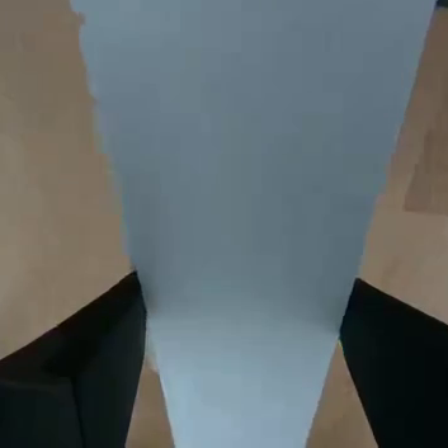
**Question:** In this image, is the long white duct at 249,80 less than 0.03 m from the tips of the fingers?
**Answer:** no

